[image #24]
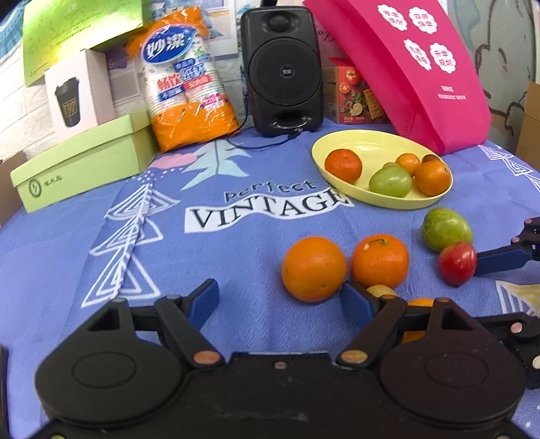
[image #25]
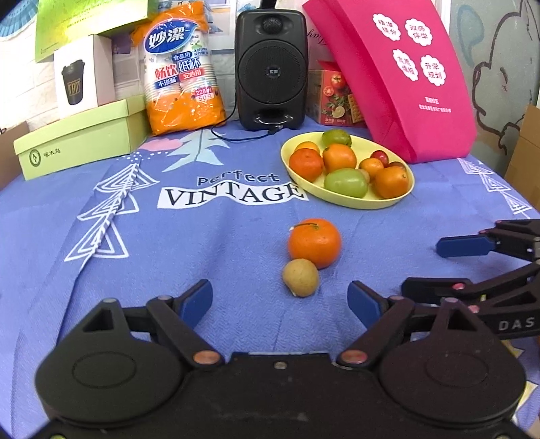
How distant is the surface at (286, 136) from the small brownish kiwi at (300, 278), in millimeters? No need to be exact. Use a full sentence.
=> The distance from the small brownish kiwi at (300, 278) to the surface at (286, 136) is 301 millimetres.
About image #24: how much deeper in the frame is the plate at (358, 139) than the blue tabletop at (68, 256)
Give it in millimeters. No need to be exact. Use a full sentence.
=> The depth of the plate at (358, 139) minus the depth of the blue tabletop at (68, 256) comes out to 161 millimetres.
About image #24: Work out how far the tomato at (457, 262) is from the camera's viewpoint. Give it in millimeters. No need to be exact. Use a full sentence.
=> The depth of the tomato at (457, 262) is 141 millimetres.
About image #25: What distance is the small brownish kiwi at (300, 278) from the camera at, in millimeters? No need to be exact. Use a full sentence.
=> From the lens, the small brownish kiwi at (300, 278) is about 165 millimetres away.
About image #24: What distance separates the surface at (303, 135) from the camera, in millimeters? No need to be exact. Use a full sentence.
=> The surface at (303, 135) has a depth from the camera of 394 millimetres.
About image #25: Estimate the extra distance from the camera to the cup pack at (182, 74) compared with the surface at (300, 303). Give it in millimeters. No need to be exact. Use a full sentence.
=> The cup pack at (182, 74) is farther from the camera than the surface at (300, 303) by 206 millimetres.
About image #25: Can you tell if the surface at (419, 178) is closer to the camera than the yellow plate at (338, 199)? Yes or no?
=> No.
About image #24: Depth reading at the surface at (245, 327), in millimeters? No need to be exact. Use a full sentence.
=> In camera coordinates, the surface at (245, 327) has a depth of 141 millimetres.
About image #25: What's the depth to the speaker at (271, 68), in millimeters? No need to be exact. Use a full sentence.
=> The camera is separated from the speaker at (271, 68) by 367 millimetres.
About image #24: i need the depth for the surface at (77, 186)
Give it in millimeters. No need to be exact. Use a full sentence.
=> Seen from the camera, the surface at (77, 186) lies at a depth of 306 millimetres.
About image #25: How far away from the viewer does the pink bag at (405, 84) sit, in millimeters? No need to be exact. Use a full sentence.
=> The depth of the pink bag at (405, 84) is 350 millimetres.
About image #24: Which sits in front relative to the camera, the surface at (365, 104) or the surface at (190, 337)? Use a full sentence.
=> Comparing the surface at (365, 104) and the surface at (190, 337), the smaller distance from the camera belongs to the surface at (190, 337).
